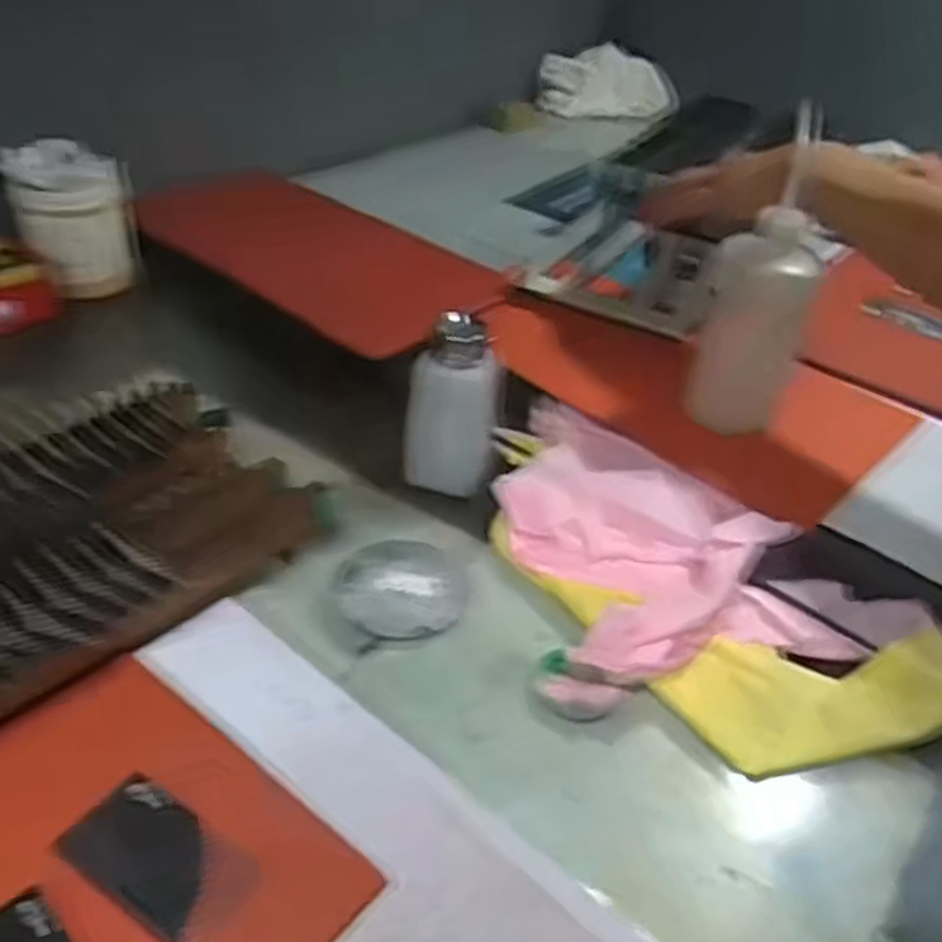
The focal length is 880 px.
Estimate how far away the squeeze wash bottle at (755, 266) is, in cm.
64.4
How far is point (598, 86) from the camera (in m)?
1.32
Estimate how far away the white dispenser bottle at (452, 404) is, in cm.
61.3
